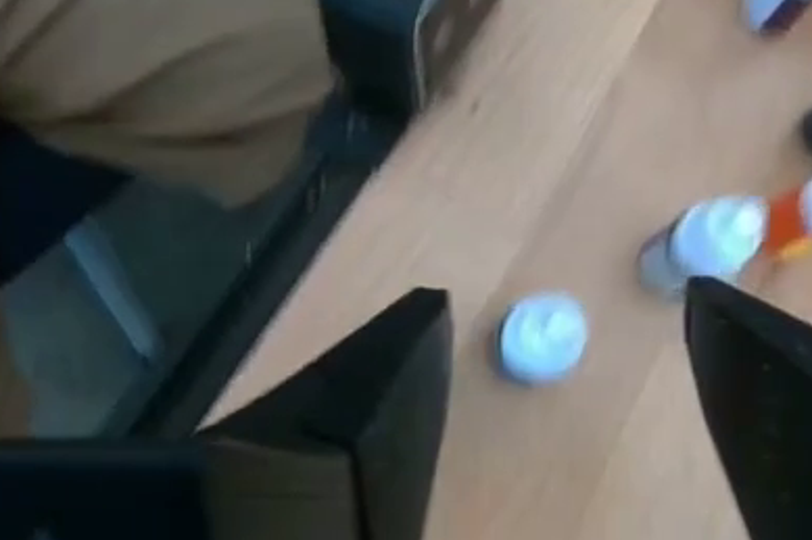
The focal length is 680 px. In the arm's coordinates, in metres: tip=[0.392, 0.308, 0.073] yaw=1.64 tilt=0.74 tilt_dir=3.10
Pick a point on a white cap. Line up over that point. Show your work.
White cap: pixel (541, 336)
Going straight down, the gripper lands at: (540, 335)
Gap right in the picture ≈ 0.001 m
Gap up in the picture ≈ -0.001 m
Picture right, in the arm's axes = (cos(yaw), sin(yaw)) = (cos(1.64), sin(1.64)) = (-0.069, 0.998)
Picture up, in the arm's axes = (-sin(yaw), cos(yaw)) = (-0.998, -0.069)
Move = gap right * picture right + gap up * picture up = 0.001 * (-0.069, 0.998) + (-0.001) * (-0.998, -0.069) = (0.001, 0.001) m
Goal = tip + move = (0.392, 0.308) + (0.001, 0.001) = (0.393, 0.309) m
Length of the move = sqrt(0.001^2 + 0.001^2) = 0.001 m
Lined up before moving (within 0.02 m)? 0.001 < 0.02, so yes
